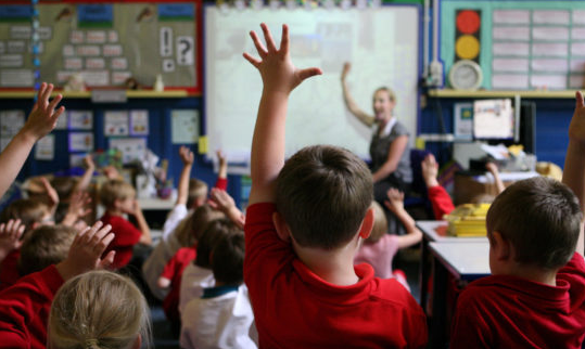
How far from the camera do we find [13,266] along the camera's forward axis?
6.69ft

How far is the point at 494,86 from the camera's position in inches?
200

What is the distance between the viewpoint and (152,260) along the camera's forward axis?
303cm

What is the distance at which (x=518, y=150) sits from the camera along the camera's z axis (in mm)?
3691

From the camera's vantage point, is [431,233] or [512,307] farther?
[431,233]

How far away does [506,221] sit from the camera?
1.13 m

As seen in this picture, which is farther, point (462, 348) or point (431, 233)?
point (431, 233)

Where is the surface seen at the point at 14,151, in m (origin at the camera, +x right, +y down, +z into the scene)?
(-0.61, -0.05, 1.25)

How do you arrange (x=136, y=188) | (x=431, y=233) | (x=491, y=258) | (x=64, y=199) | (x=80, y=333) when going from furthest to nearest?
(x=136, y=188) > (x=64, y=199) > (x=431, y=233) > (x=491, y=258) > (x=80, y=333)

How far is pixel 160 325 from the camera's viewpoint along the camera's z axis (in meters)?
3.07

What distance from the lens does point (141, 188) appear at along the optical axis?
4674 mm

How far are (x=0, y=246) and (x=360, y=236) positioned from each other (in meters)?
1.05

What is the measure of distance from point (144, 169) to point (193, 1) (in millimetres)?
1566

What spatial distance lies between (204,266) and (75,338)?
1.26 meters

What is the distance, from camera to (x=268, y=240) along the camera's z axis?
1.06 meters

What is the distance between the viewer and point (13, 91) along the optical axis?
5168 millimetres

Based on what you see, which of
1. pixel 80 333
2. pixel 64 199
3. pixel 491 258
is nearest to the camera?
pixel 80 333

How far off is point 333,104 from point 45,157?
8.92 ft

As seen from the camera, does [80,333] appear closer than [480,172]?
Yes

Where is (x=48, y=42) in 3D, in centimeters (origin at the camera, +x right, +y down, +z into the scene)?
(-222, -120, 516)

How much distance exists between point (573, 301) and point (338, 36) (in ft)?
13.9

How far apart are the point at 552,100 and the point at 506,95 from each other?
0.45 meters

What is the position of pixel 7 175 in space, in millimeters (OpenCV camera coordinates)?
(-636, 1, 1266)
